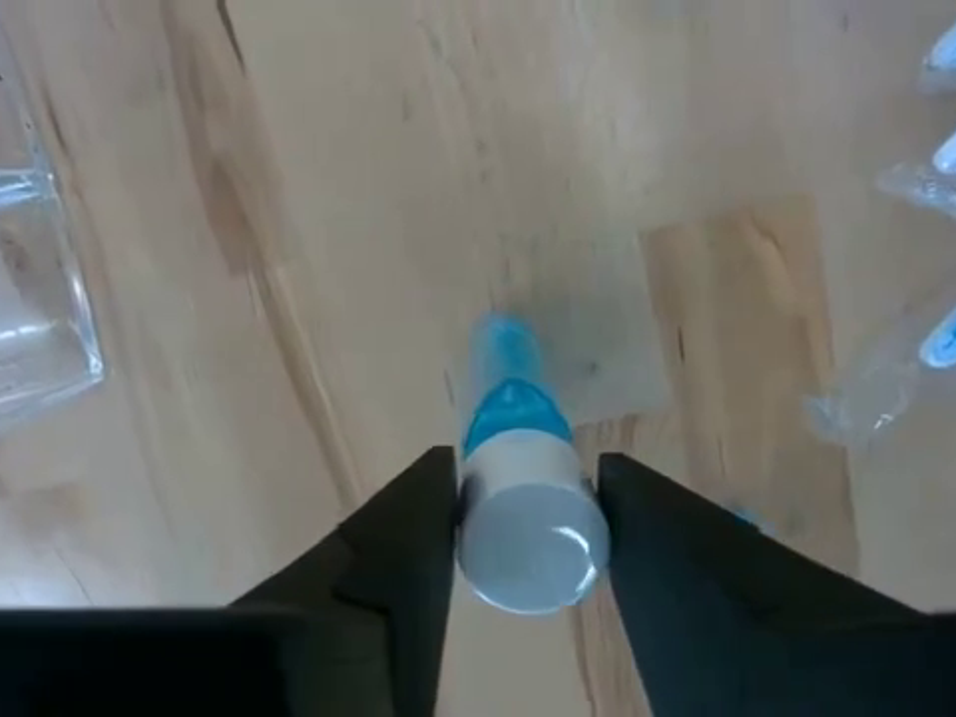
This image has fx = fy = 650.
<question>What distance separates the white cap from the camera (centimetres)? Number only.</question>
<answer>9.1</answer>
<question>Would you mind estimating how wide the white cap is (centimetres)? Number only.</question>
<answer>2.0</answer>
